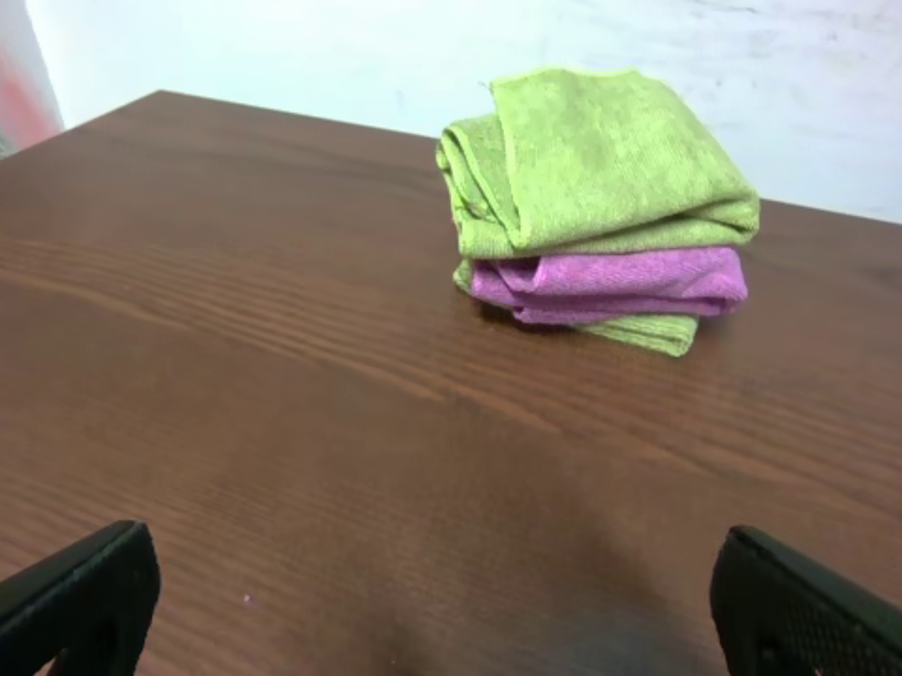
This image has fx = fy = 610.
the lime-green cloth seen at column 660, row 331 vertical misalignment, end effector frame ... 8.2 cm down
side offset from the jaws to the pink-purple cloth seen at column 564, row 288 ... 7.1 cm right
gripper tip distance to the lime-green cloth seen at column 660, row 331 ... 30.1 cm
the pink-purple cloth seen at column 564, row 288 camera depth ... 32.1 cm
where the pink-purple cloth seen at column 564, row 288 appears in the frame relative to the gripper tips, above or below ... above
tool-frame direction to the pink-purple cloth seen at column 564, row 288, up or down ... down
